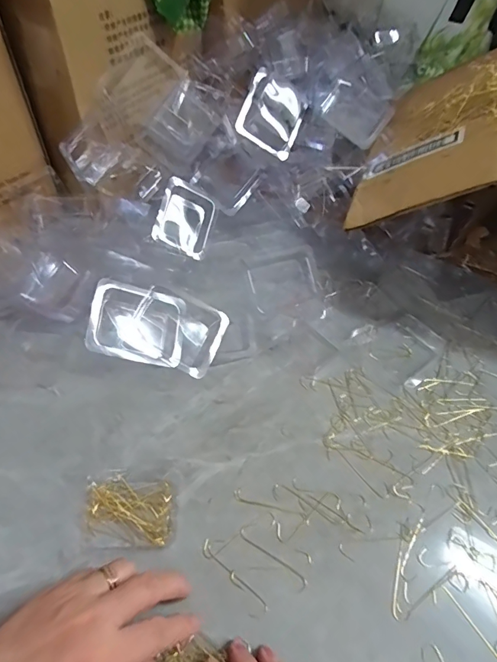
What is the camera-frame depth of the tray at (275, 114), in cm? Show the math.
Edges: (286, 81), (257, 147)
True size across the view ≈ 8.9 cm
Apparent size = √((286 - 257)² + (147 - 81)²) = 72 px
Focal length ≈ 410 px
Depth = focal length · true size / apparent size = 410 · 8.9 / 72 = 50.7 cm
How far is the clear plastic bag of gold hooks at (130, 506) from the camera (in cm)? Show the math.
Edges: (85, 510), (175, 510)
True size across the view ≈ 7.4 cm
Apparent size = 175 - 85 = 90 px
Depth = focal length · true size / apparent size = 410 · 7.4 / 90 = 33.7 cm
